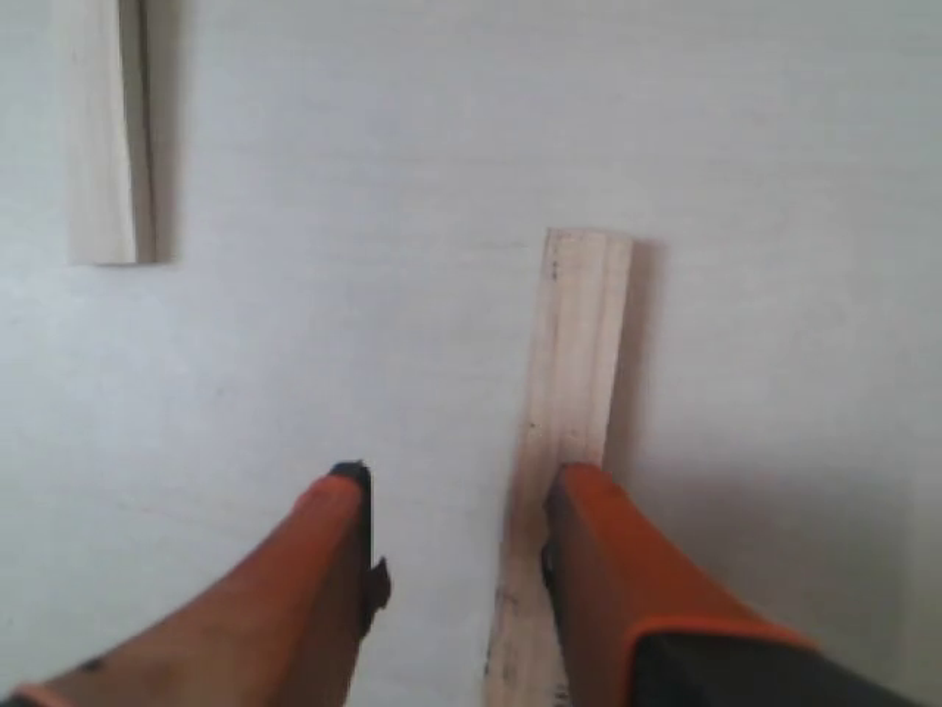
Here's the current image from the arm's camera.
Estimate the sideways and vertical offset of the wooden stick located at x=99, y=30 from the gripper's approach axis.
0.080 meters left and 0.076 meters up
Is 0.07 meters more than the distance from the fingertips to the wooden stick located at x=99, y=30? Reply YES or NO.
NO
